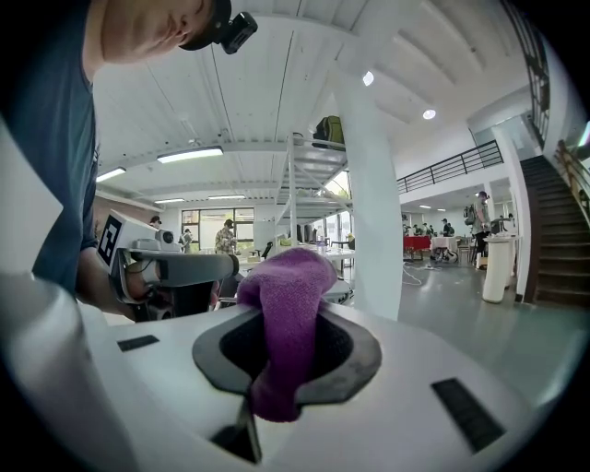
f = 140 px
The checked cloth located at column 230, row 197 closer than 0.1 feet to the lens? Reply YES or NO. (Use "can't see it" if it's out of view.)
can't see it
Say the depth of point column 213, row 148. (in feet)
about 5.6 feet
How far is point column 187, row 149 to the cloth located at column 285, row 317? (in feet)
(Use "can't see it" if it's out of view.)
about 8.5 feet
